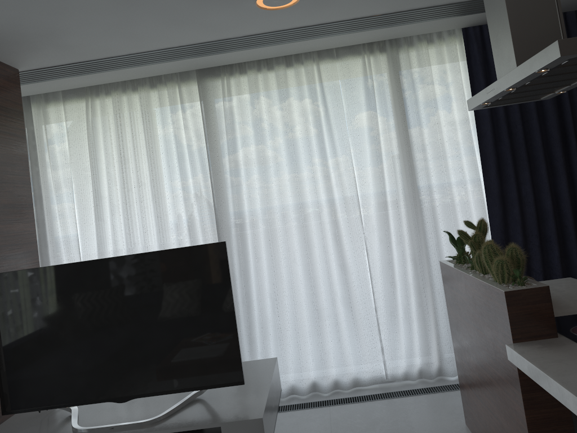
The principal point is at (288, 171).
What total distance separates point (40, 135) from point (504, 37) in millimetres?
3390

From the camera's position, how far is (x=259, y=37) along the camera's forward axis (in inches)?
129

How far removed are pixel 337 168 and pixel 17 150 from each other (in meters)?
2.17

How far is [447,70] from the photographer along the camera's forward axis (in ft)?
12.5

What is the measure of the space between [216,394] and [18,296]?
1121mm

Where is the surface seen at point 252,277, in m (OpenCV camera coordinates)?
(-0.28, 0.81, 3.81)

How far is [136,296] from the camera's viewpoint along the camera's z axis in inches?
97.9

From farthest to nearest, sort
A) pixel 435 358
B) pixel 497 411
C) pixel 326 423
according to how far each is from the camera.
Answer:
pixel 435 358, pixel 326 423, pixel 497 411

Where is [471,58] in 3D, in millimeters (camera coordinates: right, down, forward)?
(1380, -858, 3758)

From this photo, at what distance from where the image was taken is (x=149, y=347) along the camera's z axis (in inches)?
97.1

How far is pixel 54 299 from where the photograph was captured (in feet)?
8.22

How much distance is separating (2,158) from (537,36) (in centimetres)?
297

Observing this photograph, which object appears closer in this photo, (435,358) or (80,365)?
(80,365)

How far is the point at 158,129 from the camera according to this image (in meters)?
3.96

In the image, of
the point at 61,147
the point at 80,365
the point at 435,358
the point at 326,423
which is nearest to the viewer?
the point at 80,365

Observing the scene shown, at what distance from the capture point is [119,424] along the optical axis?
7.66 feet

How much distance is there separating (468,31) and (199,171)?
232 centimetres

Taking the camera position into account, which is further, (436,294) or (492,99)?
(436,294)

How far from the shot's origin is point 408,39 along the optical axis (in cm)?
385

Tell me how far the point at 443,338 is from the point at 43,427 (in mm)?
2655

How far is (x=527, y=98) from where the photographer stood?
263 centimetres

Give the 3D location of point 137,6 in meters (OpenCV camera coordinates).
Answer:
(-0.78, -0.86, 2.58)

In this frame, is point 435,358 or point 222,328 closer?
point 222,328
